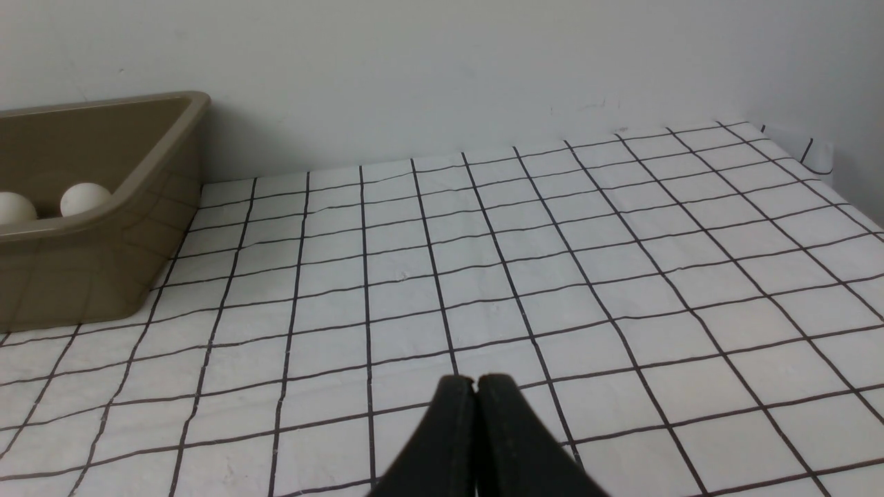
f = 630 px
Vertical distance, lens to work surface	0.246 meters
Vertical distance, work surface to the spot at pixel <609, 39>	0.092 meters
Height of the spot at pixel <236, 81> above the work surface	0.093 meters
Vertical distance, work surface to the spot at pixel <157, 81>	0.101 meters
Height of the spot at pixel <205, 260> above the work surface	0.000 meters
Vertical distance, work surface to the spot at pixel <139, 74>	0.108 meters
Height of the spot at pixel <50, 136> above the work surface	0.073 meters
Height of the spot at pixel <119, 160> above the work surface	0.045 meters
